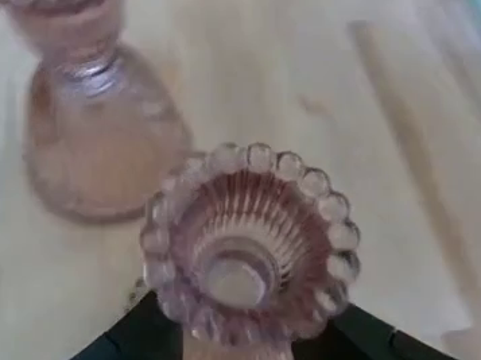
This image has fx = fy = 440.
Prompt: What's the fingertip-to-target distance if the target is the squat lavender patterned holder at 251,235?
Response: about 2.5 cm

